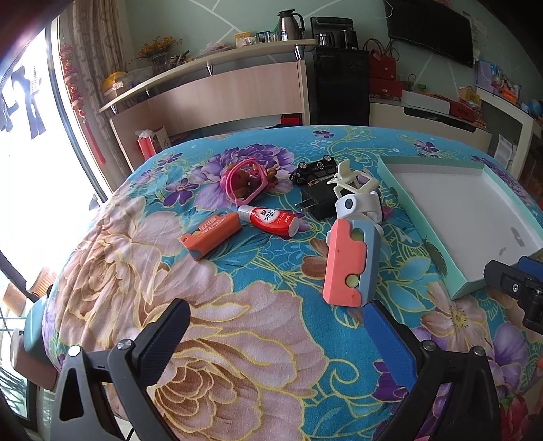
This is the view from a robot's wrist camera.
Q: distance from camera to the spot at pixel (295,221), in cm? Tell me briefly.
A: Depth: 21.5 cm.
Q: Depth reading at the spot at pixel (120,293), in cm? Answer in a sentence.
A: The spot at pixel (120,293) sits about 19.3 cm away.
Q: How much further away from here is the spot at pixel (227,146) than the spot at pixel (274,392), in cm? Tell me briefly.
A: About 30.6 cm.
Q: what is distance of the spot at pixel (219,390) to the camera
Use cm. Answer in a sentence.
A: The spot at pixel (219,390) sits about 12.4 cm away.
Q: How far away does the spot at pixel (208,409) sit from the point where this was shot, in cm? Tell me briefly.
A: Approximately 11.3 cm.
